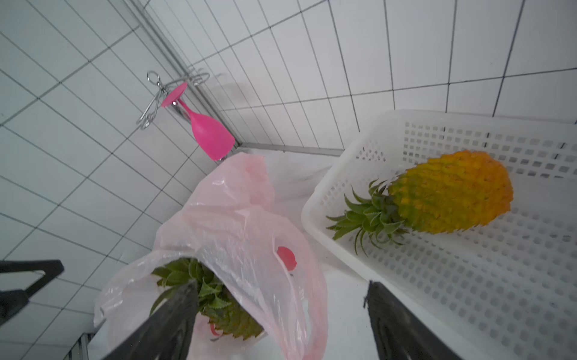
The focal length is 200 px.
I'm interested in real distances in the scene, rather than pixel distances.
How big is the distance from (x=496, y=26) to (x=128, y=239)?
2.897 ft

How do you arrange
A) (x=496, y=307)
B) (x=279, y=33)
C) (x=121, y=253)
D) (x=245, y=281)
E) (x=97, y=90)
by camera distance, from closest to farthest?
1. (x=245, y=281)
2. (x=496, y=307)
3. (x=279, y=33)
4. (x=97, y=90)
5. (x=121, y=253)

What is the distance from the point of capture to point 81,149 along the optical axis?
0.52 m

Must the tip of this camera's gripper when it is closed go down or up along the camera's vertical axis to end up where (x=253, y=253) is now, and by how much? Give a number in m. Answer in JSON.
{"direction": "down", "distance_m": 0.022}

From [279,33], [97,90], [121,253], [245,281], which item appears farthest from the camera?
[121,253]

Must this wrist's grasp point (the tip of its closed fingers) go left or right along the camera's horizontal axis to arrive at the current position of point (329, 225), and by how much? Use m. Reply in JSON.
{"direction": "right", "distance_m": 0.082}

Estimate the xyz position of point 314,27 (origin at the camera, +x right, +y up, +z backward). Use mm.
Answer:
(59, 250, -353)

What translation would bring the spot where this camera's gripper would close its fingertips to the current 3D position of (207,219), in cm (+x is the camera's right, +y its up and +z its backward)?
(-9.2, 0.4, -16.0)

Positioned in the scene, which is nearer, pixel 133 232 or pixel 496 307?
pixel 496 307

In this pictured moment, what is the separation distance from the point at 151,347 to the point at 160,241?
20.9 centimetres

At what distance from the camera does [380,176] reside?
0.41m

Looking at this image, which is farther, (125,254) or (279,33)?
(125,254)

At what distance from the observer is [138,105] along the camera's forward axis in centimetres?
59.3

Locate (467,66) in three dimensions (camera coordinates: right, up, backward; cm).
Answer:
(25.7, 14.5, -27.7)

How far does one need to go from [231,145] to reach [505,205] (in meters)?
0.51

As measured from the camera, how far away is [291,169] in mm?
583

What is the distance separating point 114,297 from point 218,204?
0.500 ft

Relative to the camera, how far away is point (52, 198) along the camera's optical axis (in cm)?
48.9

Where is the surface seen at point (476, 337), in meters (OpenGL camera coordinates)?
(0.233, -0.174, -0.239)

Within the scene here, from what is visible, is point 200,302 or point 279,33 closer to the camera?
point 200,302

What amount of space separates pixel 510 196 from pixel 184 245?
397 mm

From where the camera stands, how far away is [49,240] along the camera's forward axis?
19.44 inches

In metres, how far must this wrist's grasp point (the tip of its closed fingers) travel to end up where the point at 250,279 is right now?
0.12

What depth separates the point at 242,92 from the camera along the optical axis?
60.2 cm

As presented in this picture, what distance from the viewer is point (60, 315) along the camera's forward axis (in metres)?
0.53

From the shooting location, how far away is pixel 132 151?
59.7 cm

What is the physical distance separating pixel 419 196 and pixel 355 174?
11.4 centimetres
